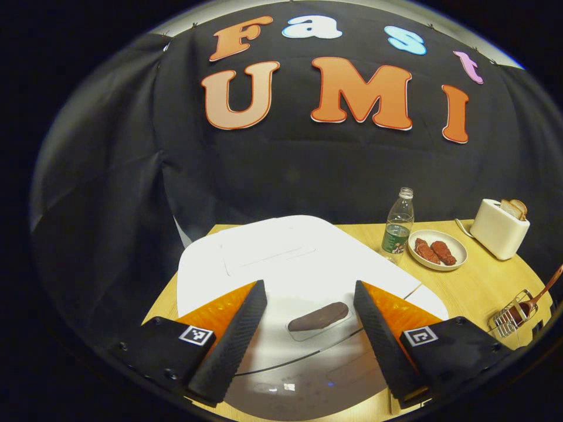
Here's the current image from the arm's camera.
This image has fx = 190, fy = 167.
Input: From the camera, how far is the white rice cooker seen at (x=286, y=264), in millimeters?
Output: approximately 195 mm
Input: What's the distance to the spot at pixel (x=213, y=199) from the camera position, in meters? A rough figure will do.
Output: approximately 0.83 m
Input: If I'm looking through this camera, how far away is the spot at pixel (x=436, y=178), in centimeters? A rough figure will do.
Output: approximately 53 cm
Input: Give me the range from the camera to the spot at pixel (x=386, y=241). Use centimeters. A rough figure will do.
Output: approximately 37 cm
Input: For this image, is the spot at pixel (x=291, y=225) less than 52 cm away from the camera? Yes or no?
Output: yes
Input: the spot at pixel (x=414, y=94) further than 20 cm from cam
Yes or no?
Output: yes
